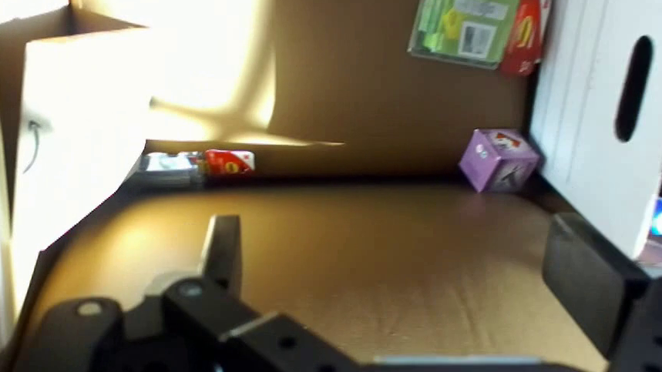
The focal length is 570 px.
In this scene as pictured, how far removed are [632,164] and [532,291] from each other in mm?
160

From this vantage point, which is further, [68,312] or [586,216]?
[586,216]

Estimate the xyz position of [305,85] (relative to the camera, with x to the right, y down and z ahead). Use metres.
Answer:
(-0.030, -0.118, 0.663)

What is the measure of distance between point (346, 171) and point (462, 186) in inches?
6.01

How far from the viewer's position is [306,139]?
69.2 centimetres

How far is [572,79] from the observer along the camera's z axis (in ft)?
2.198

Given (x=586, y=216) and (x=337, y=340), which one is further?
(x=586, y=216)

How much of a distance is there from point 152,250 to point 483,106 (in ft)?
1.472

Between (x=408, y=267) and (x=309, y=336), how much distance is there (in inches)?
19.11

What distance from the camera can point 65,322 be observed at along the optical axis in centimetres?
10.0

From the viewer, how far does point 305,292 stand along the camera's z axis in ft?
1.721

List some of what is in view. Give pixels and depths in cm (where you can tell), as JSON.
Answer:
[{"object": "purple cube", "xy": [498, 162], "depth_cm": 72.0}, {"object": "box", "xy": [83, 128]}, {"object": "green pack", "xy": [463, 19], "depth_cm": 67.3}]

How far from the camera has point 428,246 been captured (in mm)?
606

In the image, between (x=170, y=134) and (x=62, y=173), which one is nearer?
(x=62, y=173)

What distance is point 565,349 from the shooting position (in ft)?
1.621

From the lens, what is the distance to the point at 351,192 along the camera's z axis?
2.319 ft

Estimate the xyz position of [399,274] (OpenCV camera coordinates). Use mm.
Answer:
(66, 87, 559)

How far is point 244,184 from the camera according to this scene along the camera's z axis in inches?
27.49
